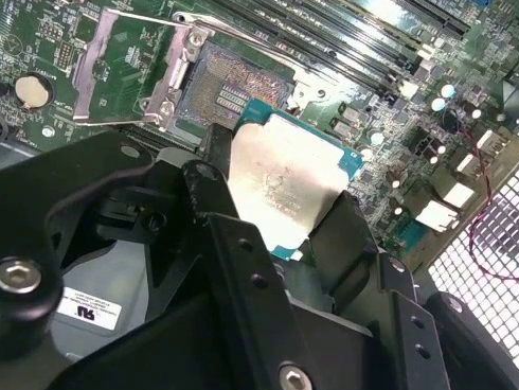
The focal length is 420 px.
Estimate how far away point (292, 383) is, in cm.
6.2
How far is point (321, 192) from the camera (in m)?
0.147
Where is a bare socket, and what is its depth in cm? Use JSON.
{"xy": [233, 90], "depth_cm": 25.9}
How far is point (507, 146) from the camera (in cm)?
25.7
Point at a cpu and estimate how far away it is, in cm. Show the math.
Position in the image: (286, 176)
Edges: (231, 147), (326, 210)
Size in the image = √((326 - 231)² + (210 - 147)²) = 114 px
Actual size ≈ 4.1 cm
Depth = focal length · actual size / size in the image = 420 · 4.1 / 114 = 15.1 cm
